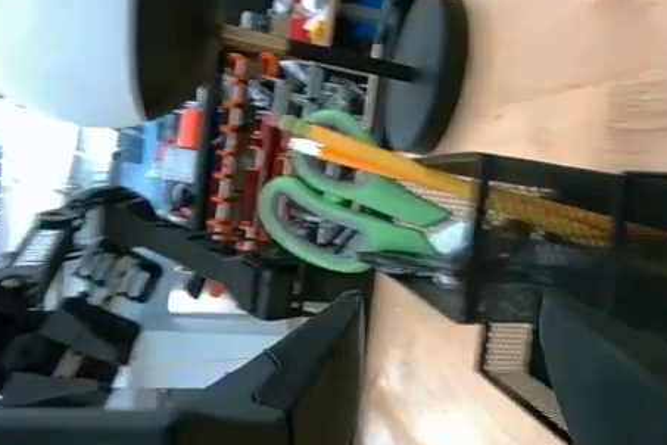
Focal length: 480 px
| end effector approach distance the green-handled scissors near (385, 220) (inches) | 4.7 |
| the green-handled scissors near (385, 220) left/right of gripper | left |
